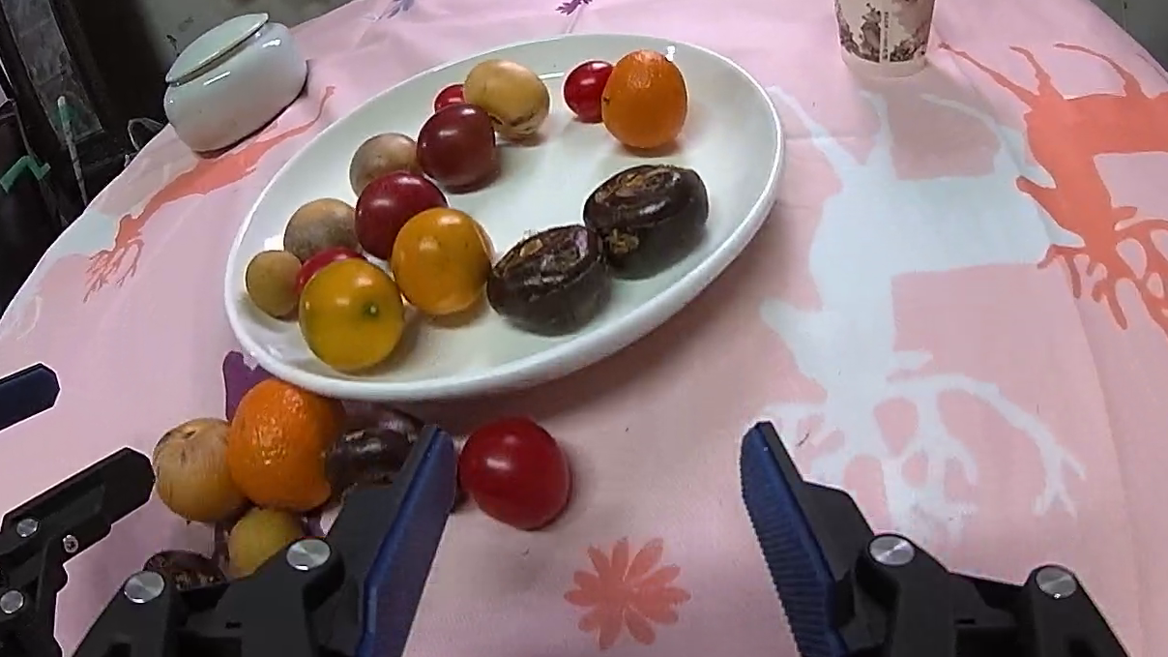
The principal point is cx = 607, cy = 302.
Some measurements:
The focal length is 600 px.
Operator: Estimate where the lidded white jar is relative to the camera in 3D, returning x, y, z in centimeters with axes x right, y down, z forward.
Robot: (-29.8, -16.7, 39.7)
